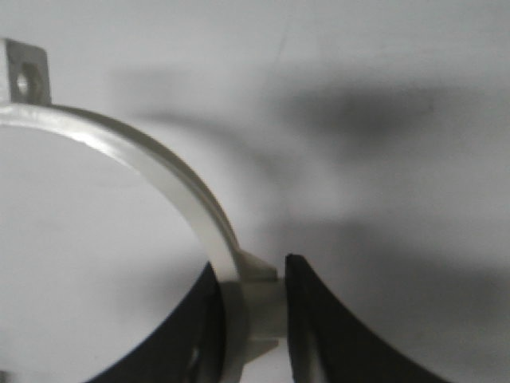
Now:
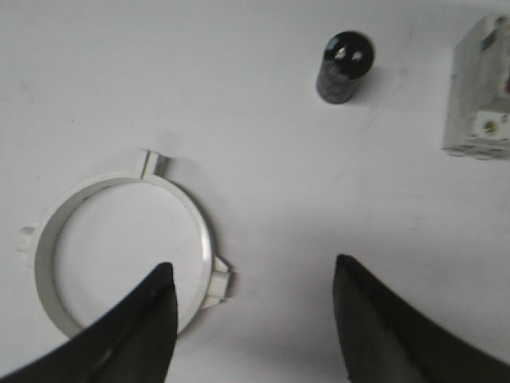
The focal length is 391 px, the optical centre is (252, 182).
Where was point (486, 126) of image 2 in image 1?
out of view
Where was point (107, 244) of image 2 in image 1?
out of view
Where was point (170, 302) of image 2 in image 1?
on the gripper
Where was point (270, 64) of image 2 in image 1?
out of view
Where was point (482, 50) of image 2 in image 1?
out of view
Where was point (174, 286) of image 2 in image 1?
on the gripper
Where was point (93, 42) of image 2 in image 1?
out of view
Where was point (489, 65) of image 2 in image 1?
out of view
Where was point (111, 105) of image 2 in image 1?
out of view
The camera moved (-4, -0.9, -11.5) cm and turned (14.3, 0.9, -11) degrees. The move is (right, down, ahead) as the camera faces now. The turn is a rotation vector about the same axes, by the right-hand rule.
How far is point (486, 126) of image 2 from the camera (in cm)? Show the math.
Match in image 1: out of view, so can't triangulate
Depth: about 22.9 cm
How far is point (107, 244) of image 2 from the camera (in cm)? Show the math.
Match in image 1: out of view, so can't triangulate
Depth: about 27.3 cm
